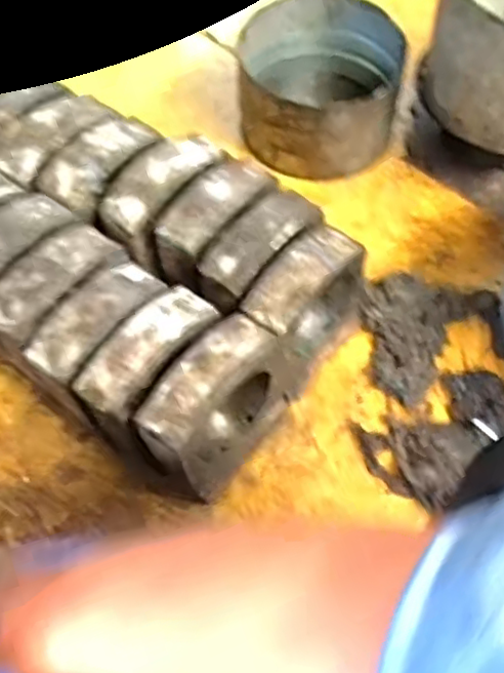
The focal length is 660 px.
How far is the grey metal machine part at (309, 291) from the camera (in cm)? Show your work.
Edges: (348, 237), (276, 335)
Physical span ~ 15.1 cm
Apparent span = sqrt((348 - 276)**2 + (335 - 237)**2) = 122 px
Distance from the camera = focal length * physical span / apparent span = 660 * 15.1 / 122 = 81.7 cm
